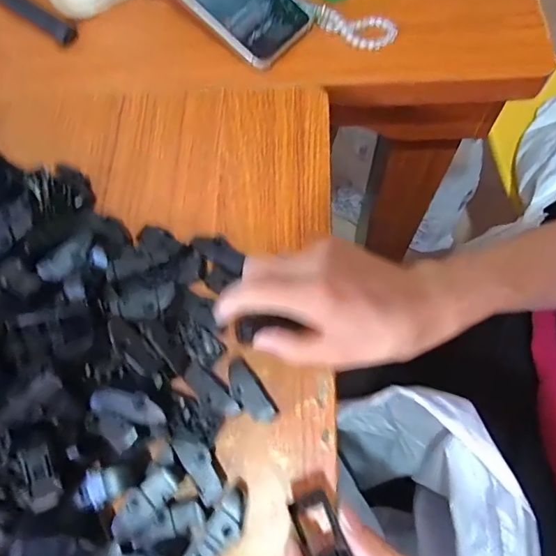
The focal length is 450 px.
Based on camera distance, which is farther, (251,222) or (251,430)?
(251,222)

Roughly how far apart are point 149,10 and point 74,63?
0.093 m

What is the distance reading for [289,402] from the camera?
311 millimetres

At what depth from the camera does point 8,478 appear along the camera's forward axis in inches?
10.70

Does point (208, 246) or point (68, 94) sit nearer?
point (208, 246)

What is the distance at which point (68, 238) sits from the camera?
1.068ft

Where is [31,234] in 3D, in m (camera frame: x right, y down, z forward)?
(-0.172, -0.031, 0.314)

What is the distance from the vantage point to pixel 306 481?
0.297 metres

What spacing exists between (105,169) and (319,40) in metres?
0.226

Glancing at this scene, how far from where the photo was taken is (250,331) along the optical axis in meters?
0.298

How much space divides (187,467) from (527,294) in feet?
0.792

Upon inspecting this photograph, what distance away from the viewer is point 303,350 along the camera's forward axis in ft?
0.919

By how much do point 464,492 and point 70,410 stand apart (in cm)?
28.0

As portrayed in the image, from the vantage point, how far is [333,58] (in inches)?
16.03

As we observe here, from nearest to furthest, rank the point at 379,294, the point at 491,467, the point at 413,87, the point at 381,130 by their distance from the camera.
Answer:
1. the point at 379,294
2. the point at 491,467
3. the point at 413,87
4. the point at 381,130

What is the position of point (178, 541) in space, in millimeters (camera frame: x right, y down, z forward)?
(-58, 154, 275)

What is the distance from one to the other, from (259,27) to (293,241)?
21.1cm

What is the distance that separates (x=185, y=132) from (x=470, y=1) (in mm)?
300

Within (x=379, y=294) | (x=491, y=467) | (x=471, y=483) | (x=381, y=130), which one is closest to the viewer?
(x=379, y=294)

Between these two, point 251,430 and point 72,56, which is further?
point 72,56

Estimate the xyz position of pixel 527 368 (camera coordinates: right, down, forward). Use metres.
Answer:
(0.199, 0.072, 0.370)

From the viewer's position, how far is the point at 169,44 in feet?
1.414

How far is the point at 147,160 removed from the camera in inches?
15.14
